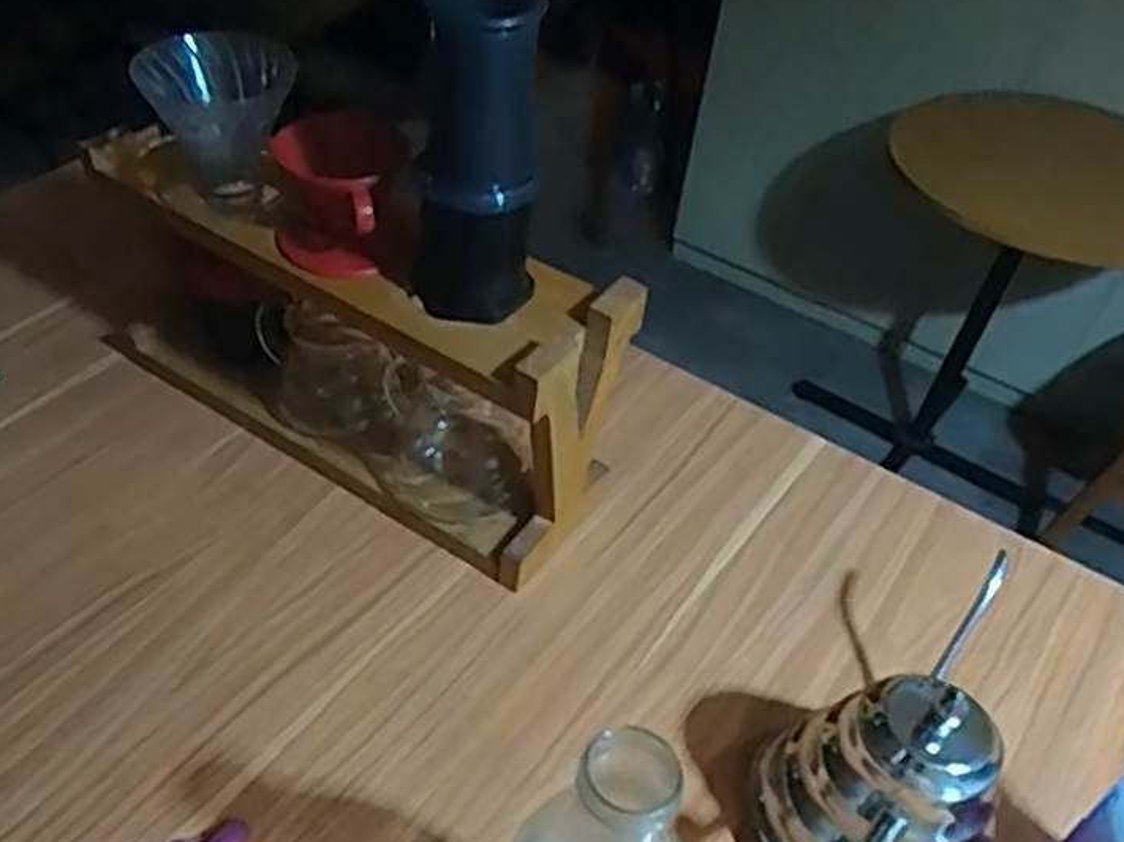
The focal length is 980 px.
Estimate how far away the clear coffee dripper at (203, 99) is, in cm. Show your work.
Opposite edges: (129, 72), (296, 72)
Actual size ≈ 12.5 cm
Apparent size = 296 - 129 = 167 px
Depth = focal length · actual size / apparent size = 980 · 12.5 / 167 = 73.4 cm
